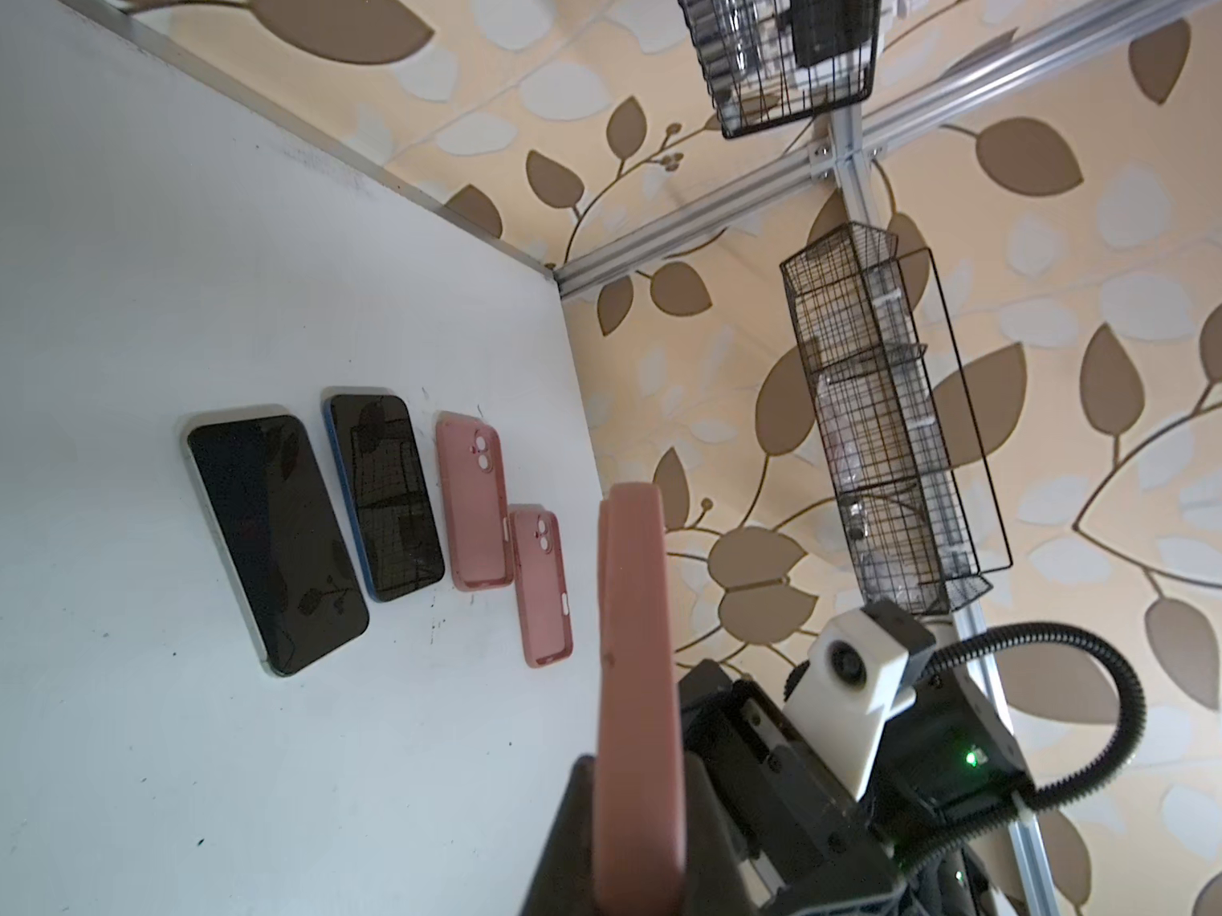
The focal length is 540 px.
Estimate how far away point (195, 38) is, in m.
0.37
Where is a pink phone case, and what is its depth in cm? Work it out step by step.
Position in the image: (466, 439)
Endpoints: (465, 416), (484, 588)
Apparent size = √((484 − 465)² + (588 − 416)²) = 173 px
Physical size ≈ 15.4 cm
Distance = focal length × physical size ÷ apparent size = 540 × 15.4 ÷ 173 = 48.1 cm
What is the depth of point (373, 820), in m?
0.35
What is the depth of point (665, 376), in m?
0.78
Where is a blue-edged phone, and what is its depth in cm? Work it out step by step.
Position in the image: (370, 433)
Endpoints: (346, 501), (425, 483)
Apparent size = √((425 − 346)² + (501 − 483)²) = 81 px
Physical size ≈ 6.4 cm
Distance = focal length × physical size ÷ apparent size = 540 × 6.4 ÷ 81 = 42.7 cm
